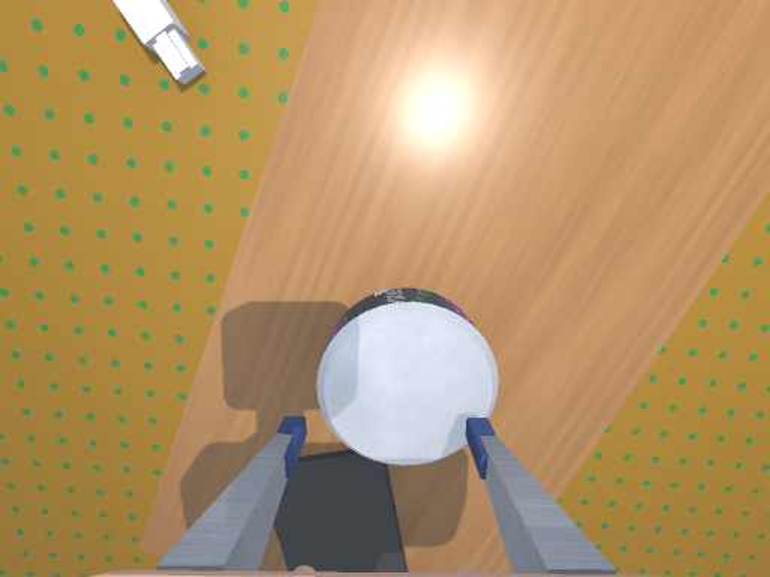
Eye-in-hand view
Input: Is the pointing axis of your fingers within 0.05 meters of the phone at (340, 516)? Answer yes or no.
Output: no
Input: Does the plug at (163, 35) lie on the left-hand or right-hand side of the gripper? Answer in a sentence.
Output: Measured against the claw, the plug at (163, 35) lies left.
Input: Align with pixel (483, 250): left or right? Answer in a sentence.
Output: Pixel (483, 250) is positioned to the gripper's right.
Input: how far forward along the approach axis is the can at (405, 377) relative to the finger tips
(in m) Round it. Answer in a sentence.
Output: Along where the gripper points, the separation between its tips and the can at (405, 377) is 0.01 meters.
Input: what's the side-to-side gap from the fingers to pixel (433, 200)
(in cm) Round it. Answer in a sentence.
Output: To be in line with pixel (433, 200), the fingertips should slide 2 centimeters right.
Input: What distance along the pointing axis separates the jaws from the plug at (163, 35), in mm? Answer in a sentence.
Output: The approach-axis offset between the TCP and the plug at (163, 35) is 28 millimeters.
